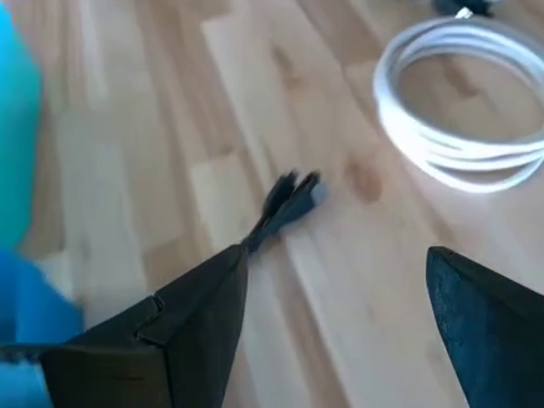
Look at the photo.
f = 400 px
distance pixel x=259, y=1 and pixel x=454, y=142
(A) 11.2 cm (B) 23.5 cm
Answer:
B
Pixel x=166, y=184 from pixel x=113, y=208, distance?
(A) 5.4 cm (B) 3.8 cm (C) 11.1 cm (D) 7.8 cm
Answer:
B
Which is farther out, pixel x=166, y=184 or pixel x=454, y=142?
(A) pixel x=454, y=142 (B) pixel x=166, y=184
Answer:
B
